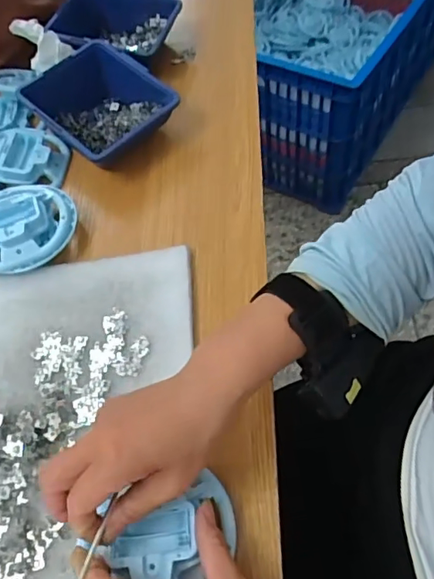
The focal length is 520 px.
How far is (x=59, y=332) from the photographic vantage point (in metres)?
0.449

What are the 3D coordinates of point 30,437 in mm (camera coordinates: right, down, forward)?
(-140, 111, 396)

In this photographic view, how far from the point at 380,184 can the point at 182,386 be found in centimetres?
123.0

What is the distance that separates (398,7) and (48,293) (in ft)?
5.275

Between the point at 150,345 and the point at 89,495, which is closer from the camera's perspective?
the point at 89,495

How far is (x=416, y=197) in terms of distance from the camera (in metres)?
0.353

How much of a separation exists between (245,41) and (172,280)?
40.3cm

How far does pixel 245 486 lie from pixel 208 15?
58.4 cm

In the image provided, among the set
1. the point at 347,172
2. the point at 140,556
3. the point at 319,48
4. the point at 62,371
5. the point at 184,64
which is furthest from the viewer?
the point at 319,48

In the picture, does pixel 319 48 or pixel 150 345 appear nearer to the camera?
pixel 150 345

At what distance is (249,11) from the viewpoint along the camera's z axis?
2.325 feet

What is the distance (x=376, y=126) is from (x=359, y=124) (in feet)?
0.621

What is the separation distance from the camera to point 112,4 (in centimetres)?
64.9

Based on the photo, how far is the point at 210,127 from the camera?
585 mm

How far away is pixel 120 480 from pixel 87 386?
138mm

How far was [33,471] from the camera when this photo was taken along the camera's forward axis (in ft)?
1.275

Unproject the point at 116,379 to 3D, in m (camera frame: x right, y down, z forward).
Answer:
(-0.081, 0.073, 0.425)

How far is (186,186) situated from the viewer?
21.02 inches

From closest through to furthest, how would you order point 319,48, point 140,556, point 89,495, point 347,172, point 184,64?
point 89,495
point 140,556
point 184,64
point 347,172
point 319,48

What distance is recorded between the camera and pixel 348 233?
1.203 ft

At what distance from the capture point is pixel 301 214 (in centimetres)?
138.9

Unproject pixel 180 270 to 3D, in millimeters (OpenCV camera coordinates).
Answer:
(-33, -18, 473)

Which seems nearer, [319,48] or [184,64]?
[184,64]
